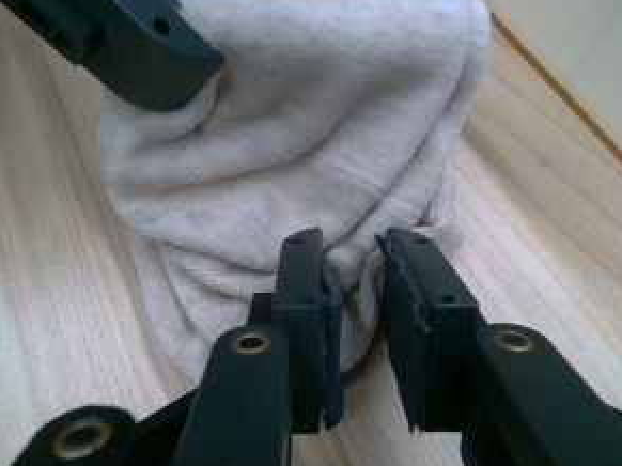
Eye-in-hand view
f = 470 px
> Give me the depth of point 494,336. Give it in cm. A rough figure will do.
Somewhere near 6cm.
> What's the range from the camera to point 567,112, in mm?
Its depth is about 152mm.
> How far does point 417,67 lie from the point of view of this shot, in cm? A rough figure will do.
That's 9cm.
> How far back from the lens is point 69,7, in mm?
It's roughly 77mm from the lens.
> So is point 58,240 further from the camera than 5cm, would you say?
Yes
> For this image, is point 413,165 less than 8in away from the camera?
Yes
